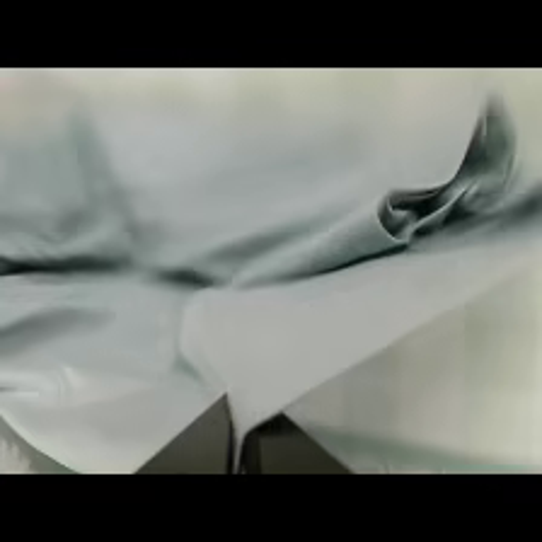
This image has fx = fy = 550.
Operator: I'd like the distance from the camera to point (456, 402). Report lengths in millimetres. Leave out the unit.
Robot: 362
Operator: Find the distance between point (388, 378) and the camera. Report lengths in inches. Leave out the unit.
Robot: 15.1
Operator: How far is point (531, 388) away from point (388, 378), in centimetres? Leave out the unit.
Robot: 8.7
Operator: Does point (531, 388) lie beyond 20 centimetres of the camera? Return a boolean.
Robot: True
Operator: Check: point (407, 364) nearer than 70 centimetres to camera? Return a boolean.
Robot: True
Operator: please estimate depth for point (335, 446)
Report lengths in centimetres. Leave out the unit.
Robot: 40.4
